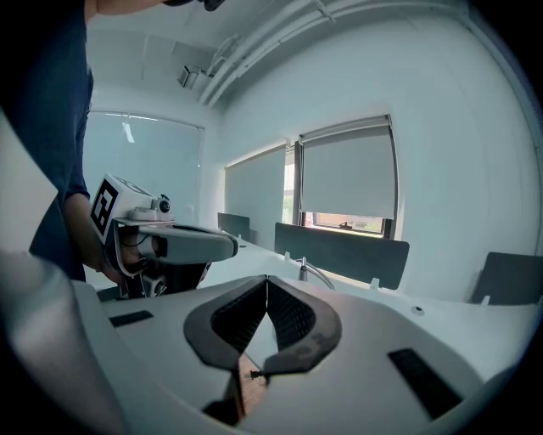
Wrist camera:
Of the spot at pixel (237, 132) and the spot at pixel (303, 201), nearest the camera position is the spot at pixel (303, 201).
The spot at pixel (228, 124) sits 5.6 feet from the camera.
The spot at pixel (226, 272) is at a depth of 2.2 feet.
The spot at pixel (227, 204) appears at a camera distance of 6.4 feet.
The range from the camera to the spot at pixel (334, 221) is 4.0 feet.
